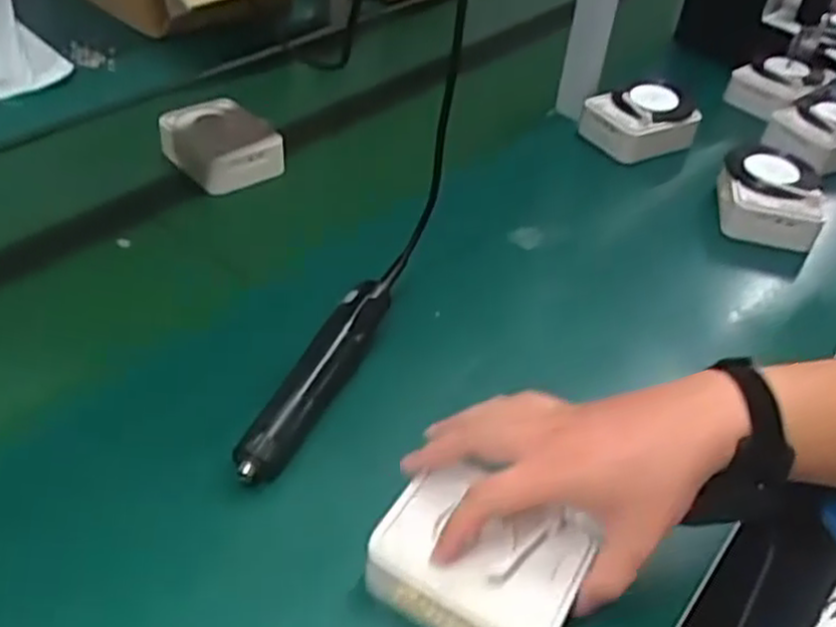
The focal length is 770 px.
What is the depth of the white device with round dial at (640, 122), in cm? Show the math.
Endpoints: (579, 136), (693, 104)
Physical size: about 14.6 cm
Size in pixels = sqrt((693 - 579)^2 + (136 - 104)^2) = 118 px
Depth = focal length * physical size / size in pixels = 770 * 14.6 / 118 = 95.3 cm
